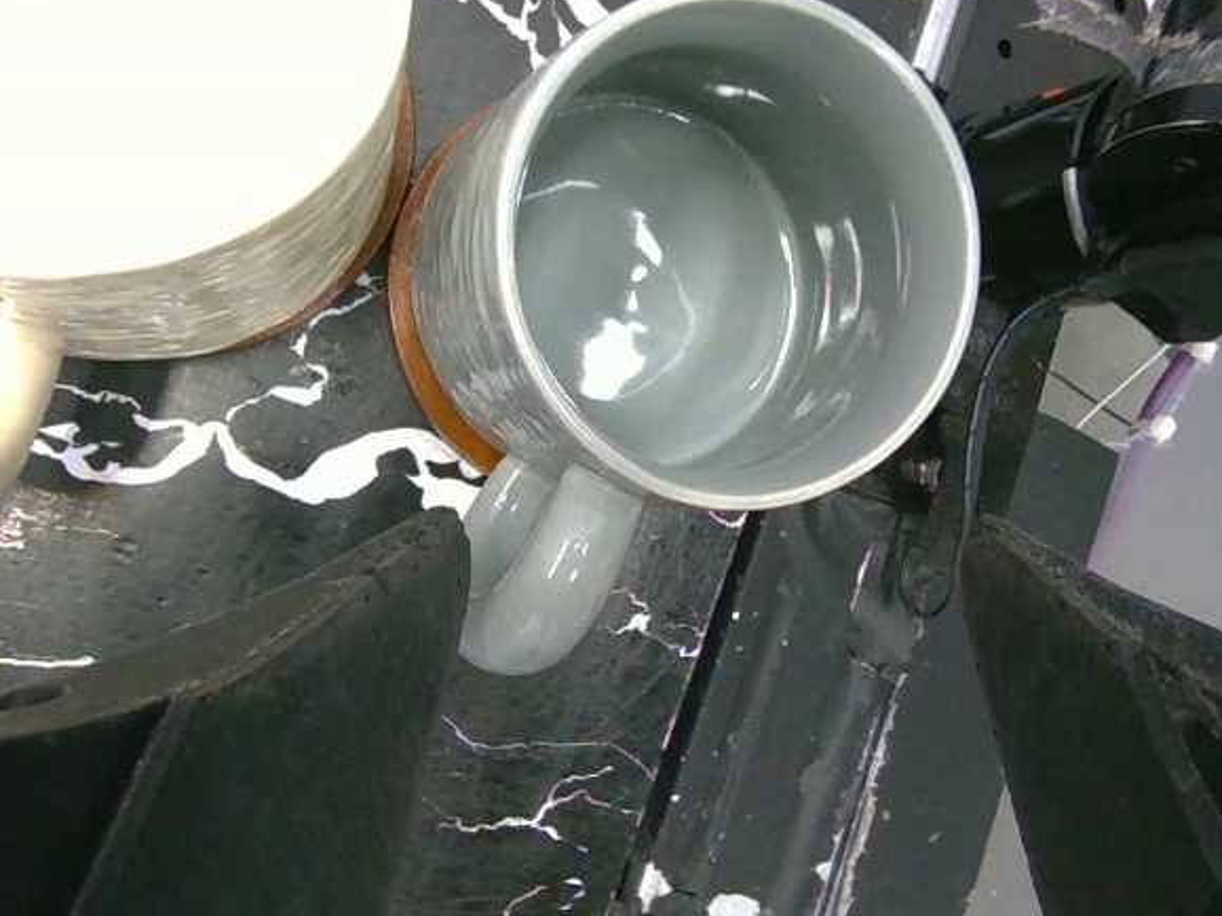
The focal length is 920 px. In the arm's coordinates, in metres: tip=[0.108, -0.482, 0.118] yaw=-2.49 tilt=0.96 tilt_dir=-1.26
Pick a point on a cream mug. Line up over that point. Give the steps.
Cream mug: pixel (93, 220)
Spot straight below the gripper: (709, 526)
Gap right in the image: about -0.086 m
Gap up in the image: about 0.043 m
Image right, in the arm's axes = (cos(yaw), sin(yaw)) = (cos(-2.49), sin(-2.49)) = (-0.795, -0.606)
Image up, in the arm's axes = (-sin(yaw), cos(yaw)) = (0.606, -0.795)
Move = gap right * image right + gap up * image up = -0.086 * (-0.795, -0.606) + 0.043 * (0.606, -0.795) = (0.094, 0.018) m
Goal = tip + move = (0.108, -0.482) + (0.094, 0.018) = (0.202, -0.464) m
Distance to move = sqrt(0.094^2 + 0.018^2) = 0.096 m
Lined up before moving (within 0.02 m)? 0.096 >= 0.02, so no
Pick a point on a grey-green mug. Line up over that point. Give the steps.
Grey-green mug: pixel (695, 250)
Spot straight below the gripper: (709, 526)
Gap right in the image: about 0.029 m
Gap up in the image: about 0.060 m
Image right, in the arm's axes = (cos(yaw), sin(yaw)) = (cos(-2.49), sin(-2.49)) = (-0.795, -0.606)
Image up, in the arm's axes = (-sin(yaw), cos(yaw)) = (0.606, -0.795)
Move = gap right * image right + gap up * image up = 0.029 * (-0.795, -0.606) + 0.060 * (0.606, -0.795) = (0.013, -0.065) m
Goal = tip + move = (0.108, -0.482) + (0.013, -0.065) = (0.121, -0.547) m
Distance to move = sqrt(0.013^2 + (-0.065)^2) = 0.066 m
Lined up before moving (within 0.02 m)? 0.066 >= 0.02, so no
